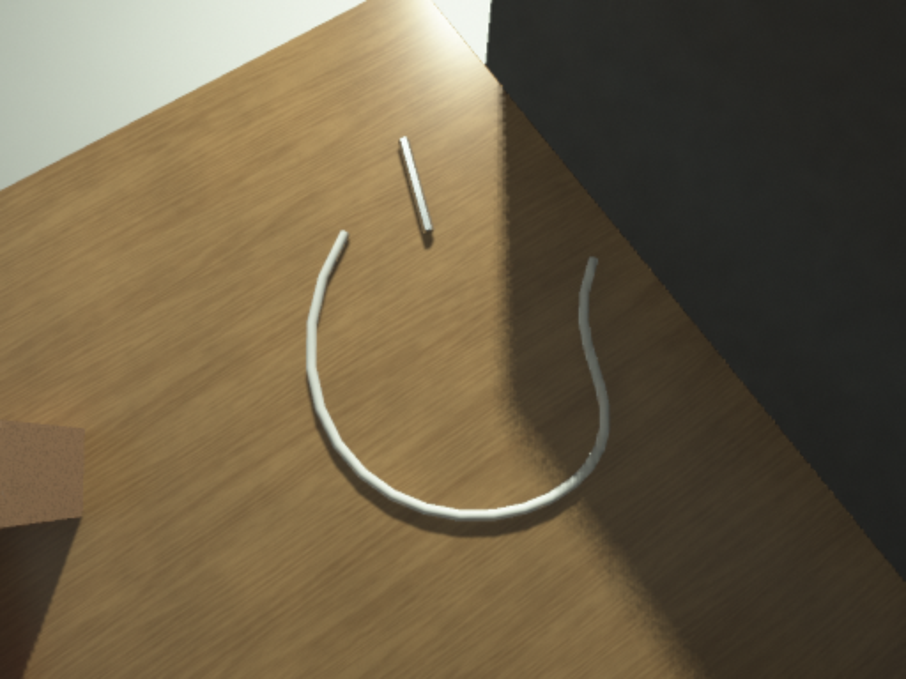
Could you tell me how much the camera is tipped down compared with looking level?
Roughly 76°.
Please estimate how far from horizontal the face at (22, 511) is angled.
Roughly 90°.
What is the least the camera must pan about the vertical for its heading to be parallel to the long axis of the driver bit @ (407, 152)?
Roughly 16°.
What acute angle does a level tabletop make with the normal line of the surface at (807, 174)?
Roughly 0°.
